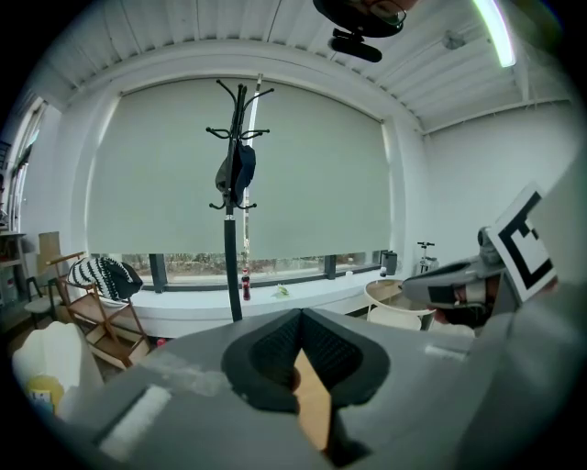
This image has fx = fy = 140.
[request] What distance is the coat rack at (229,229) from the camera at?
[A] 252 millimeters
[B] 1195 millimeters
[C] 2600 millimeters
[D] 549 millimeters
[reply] D
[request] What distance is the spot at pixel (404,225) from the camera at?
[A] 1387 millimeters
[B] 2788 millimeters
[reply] A
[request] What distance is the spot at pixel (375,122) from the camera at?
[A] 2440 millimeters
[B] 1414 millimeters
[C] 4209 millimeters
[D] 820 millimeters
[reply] B
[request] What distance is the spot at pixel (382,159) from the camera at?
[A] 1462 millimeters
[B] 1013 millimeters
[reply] A
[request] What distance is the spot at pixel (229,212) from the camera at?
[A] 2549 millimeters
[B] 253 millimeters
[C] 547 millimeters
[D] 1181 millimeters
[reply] C
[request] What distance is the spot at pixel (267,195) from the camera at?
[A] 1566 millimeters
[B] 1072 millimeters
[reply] B
